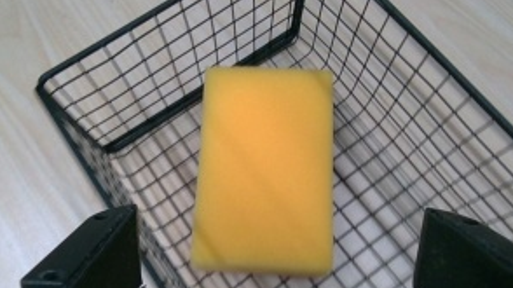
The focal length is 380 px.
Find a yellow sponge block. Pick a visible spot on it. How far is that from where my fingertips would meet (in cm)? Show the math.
Where the fingertips would meet: at (269, 227), depth ≈ 11.2 cm
Yellow sponge block: at (262, 231), depth ≈ 18.2 cm
Forward = object depth − fingertip depth = 18.2 − 11.2 = 7.0 cm
Right of the fingertips ≈ 0.2 cm
Down from the fingertips ≈ 0.7 cm
Distance = √(forward² + right² + down²) = √(7.0² + 0.2² + 0.7²) = 7.0 cm
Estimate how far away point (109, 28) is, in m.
0.255
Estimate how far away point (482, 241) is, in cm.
7.5
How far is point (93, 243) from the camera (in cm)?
7.5
